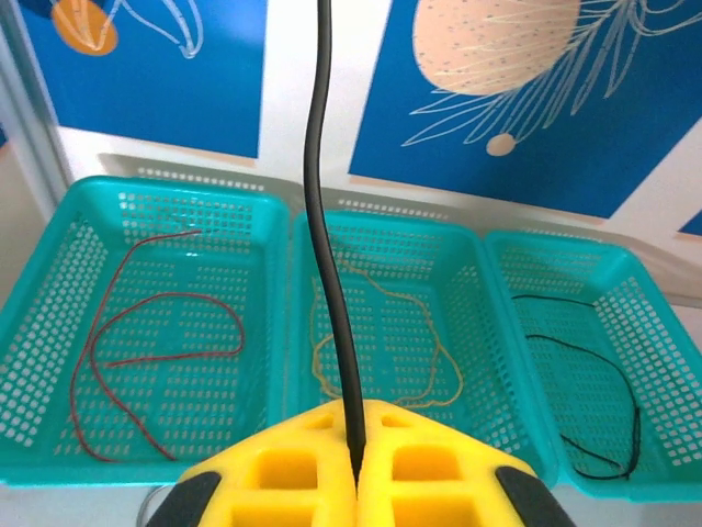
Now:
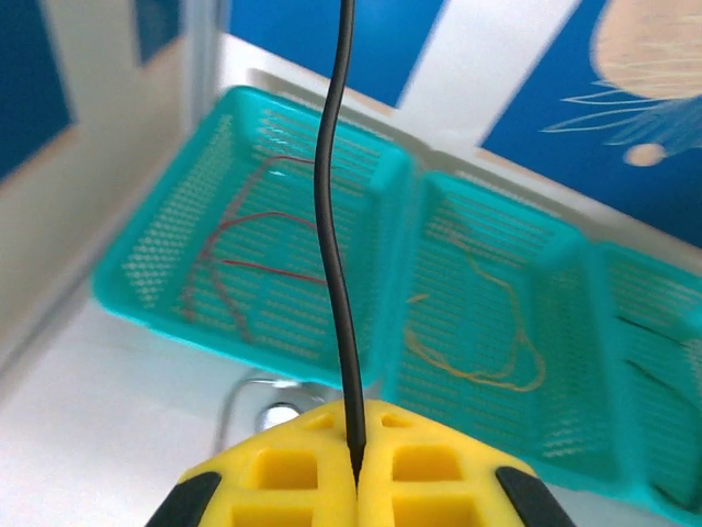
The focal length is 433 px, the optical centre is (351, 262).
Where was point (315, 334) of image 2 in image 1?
[223, 411]
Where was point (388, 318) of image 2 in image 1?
[282, 382]
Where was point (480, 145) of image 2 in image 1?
[349, 171]
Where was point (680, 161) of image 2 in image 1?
[533, 143]
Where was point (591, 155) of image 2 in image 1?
[454, 156]
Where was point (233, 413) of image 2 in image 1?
out of view
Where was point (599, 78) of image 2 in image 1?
[434, 87]
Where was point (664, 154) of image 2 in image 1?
[514, 140]
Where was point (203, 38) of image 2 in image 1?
[32, 138]
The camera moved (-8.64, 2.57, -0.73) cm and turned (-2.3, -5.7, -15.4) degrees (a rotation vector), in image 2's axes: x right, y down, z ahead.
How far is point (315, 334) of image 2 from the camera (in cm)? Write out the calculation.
Same point in image 1: (223, 411)
Lens distortion: small
With the camera's turn undone = (223, 411) rotated by (2.3, 5.7, 15.4) degrees = (238, 356)
Disparity in x = 238 − 315 = -77 px
Pixels from centre = 238 − 351 = -113 px
Depth = (focal length × move right − pixels from centre × move ahead) ÷ disparity = (433 × (-8.64) − (-113) × (-0.73)) ÷ (-77) = (-3741.12 − 82.49) ÷ (-77) = -3823.61 ÷ (-77) = 49.7 cm
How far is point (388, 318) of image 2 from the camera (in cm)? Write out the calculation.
Same point in image 1: (282, 382)
Lens distortion: small
With the camera's turn undone = (282, 382) rotated by (2.3, 5.7, 15.4) degrees = (299, 346)
Disparity in x = 299 − 388 = -89 px
Pixels from centre = 299 − 351 = -52 px
Depth = (focal length × move right − pixels from centre × move ahead) ÷ disparity = (433 × (-8.64) − (-52) × (-0.73)) ÷ (-89) = (-3741.12 − 37.96) ÷ (-89) = -3779.08 ÷ (-89) = 42.5 cm
